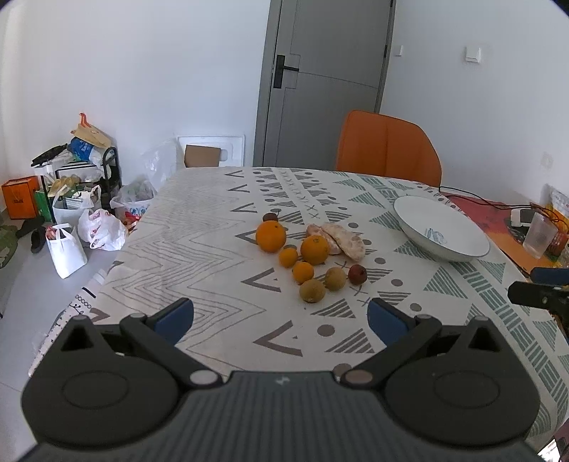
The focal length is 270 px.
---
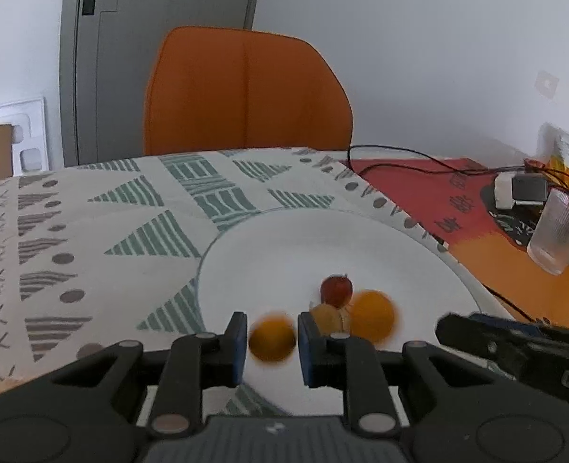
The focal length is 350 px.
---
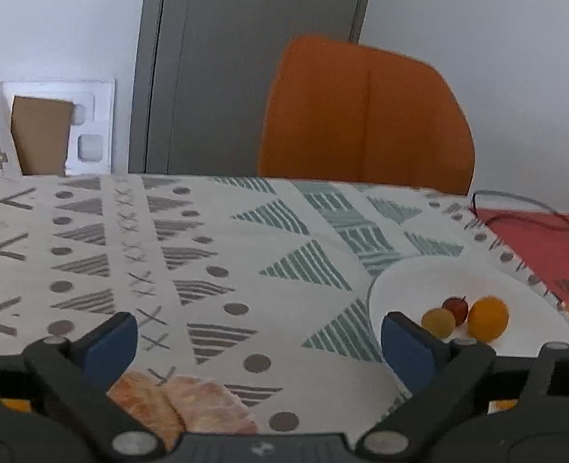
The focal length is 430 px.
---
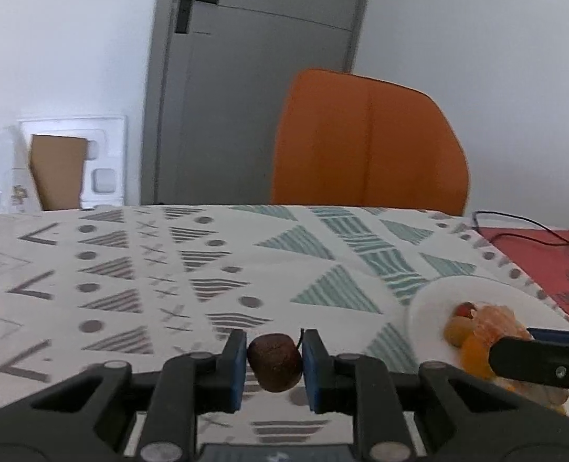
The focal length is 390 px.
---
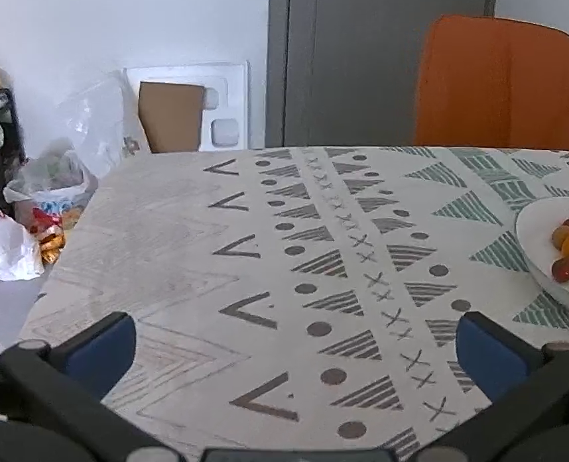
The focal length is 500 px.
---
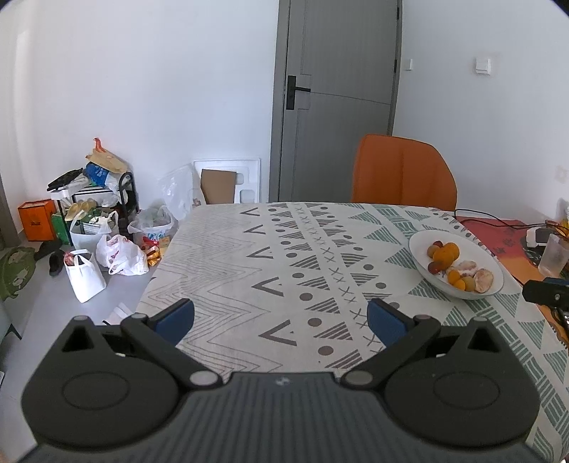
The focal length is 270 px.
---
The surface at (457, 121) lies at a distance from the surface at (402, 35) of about 892 millimeters.
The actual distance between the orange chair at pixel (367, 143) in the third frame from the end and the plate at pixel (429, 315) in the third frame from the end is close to 553 millimeters.
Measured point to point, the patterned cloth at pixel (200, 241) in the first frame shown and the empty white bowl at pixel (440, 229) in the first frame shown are 446 millimeters apart.
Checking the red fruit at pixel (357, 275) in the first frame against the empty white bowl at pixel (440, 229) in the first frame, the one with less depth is the red fruit.
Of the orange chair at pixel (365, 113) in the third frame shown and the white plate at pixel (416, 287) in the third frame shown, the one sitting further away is the orange chair.
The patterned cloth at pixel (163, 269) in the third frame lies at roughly 333 millimeters from the camera.
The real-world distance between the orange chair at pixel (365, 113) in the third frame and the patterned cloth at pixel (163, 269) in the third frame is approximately 602 millimeters.
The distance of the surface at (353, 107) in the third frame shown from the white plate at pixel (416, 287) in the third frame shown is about 520 millimeters.
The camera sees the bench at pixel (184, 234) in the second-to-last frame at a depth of 478 millimeters.
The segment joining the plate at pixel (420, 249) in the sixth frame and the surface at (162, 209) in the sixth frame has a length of 1621 millimeters.
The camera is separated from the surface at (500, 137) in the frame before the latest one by 915 millimeters.
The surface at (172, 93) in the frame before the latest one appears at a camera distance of 1717 millimeters.
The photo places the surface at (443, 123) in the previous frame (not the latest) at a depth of 830 millimeters.
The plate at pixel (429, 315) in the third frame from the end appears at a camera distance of 299 millimeters.
